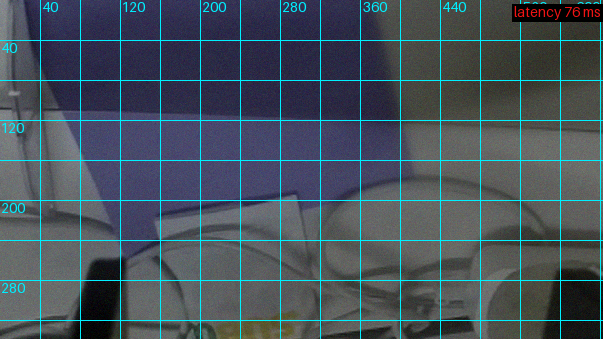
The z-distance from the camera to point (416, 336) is 29.0 inches.
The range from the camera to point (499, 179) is 26.3 inches.
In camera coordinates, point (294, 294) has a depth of 27.6 inches.
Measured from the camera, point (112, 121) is 24.6 inches away.
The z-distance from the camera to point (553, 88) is 24.9 inches.
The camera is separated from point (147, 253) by 26.7 inches.
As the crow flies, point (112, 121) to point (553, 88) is 13.6 inches.
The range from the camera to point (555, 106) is 25.2 inches.
